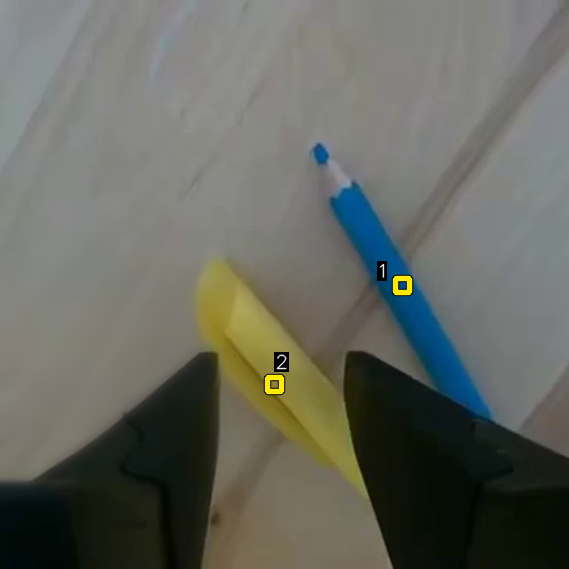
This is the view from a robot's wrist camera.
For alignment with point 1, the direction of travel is right.
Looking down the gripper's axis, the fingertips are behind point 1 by 0.5 inches.
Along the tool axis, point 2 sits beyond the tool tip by 0.3 inches.
